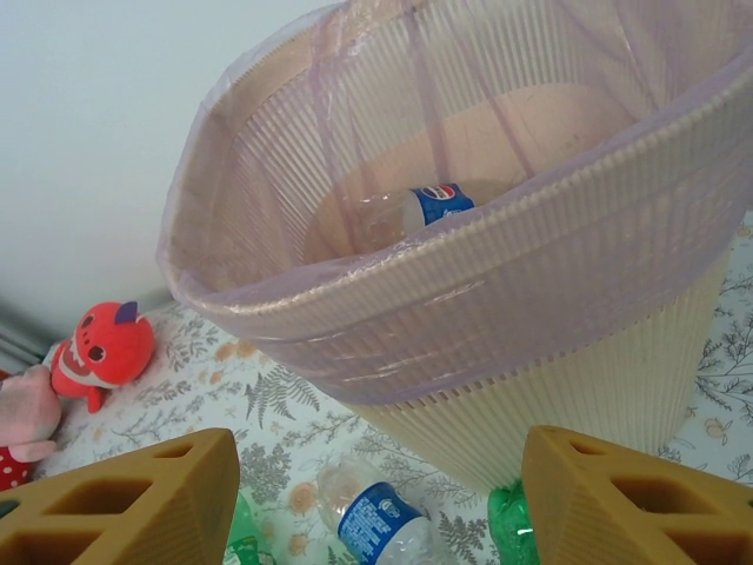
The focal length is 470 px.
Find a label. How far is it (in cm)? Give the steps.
Pixel: (378, 514)
Edges: (353, 502), (391, 539)
Size in pixels = sqrt((391 - 353)**2 + (539 - 502)**2) = 53 px
True size ~ 3.9 cm
Distance = focal length * true size / size in pixels = 470 * 3.9 / 53 = 34.6 cm
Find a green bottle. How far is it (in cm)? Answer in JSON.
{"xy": [247, 547], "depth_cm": 37.6}
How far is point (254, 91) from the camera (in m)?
0.301
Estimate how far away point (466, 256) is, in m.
0.134
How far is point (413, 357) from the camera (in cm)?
17.5
